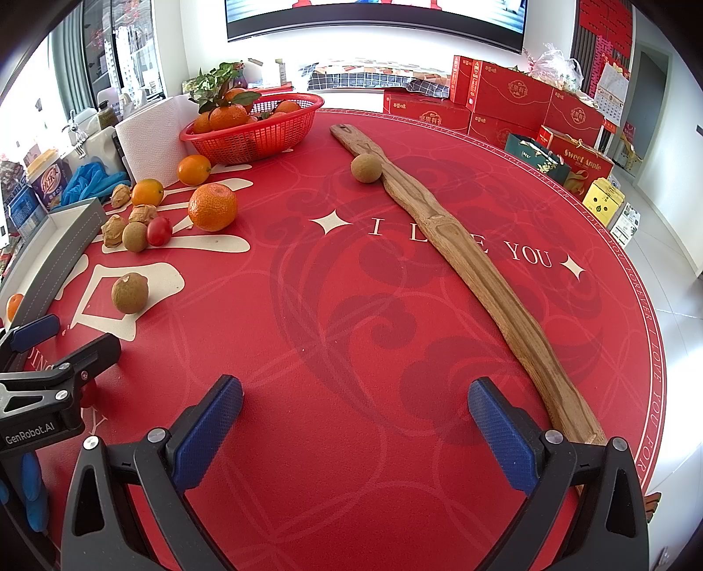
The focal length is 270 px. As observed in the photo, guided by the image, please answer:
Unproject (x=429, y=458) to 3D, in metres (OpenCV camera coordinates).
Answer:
(0.031, 0.064, 0.094)

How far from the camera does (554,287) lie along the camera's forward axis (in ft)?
0.486

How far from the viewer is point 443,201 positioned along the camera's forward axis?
19.9cm

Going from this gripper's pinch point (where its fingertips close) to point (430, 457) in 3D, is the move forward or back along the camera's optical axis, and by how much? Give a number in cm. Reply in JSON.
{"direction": "back", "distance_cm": 3.5}

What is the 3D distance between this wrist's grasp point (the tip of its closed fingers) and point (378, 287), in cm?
4.8

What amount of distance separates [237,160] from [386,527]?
1.015 feet

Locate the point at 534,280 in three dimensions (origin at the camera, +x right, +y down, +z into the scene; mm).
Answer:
(120, -14, 151)

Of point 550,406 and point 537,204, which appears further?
point 537,204

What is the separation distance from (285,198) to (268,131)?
8.3cm

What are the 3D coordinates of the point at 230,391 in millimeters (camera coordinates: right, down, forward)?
(-49, 36, 96)

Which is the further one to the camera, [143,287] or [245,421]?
[143,287]

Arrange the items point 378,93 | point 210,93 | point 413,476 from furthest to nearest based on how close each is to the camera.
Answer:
point 378,93 > point 210,93 > point 413,476

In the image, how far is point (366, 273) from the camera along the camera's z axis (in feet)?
0.498

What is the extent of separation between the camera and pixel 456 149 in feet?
0.895

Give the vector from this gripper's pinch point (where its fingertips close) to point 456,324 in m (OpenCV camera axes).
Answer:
(0.051, -0.024, 0.003)

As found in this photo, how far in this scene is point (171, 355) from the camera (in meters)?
0.119

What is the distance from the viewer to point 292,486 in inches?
3.43

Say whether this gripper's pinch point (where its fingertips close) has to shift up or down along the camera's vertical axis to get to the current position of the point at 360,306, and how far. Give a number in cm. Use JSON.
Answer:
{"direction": "up", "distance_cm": 3.3}

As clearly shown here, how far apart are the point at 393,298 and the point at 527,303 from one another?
84 millimetres

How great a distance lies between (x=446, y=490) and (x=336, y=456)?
0.156 feet

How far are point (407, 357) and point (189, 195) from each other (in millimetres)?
244

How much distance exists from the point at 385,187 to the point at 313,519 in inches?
8.50

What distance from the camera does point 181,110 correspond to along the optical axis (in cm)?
20.4

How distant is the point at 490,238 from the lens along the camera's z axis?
173 mm

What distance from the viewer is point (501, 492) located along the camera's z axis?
82 millimetres

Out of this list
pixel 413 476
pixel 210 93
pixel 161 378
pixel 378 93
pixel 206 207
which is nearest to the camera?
pixel 413 476

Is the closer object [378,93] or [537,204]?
[537,204]
